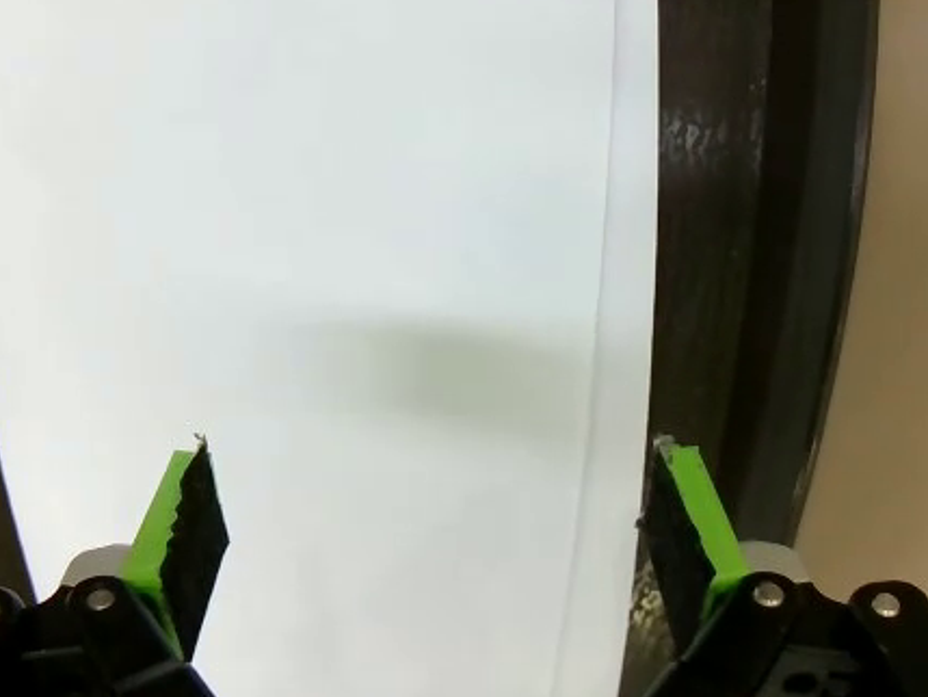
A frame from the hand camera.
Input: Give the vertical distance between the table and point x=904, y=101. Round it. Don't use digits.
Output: Zero centimetres.
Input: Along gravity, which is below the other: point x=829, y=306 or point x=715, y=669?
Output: Point x=829, y=306.
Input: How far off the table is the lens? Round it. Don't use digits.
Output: Eighteen centimetres.
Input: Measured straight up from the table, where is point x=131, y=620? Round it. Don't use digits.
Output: Twelve centimetres.
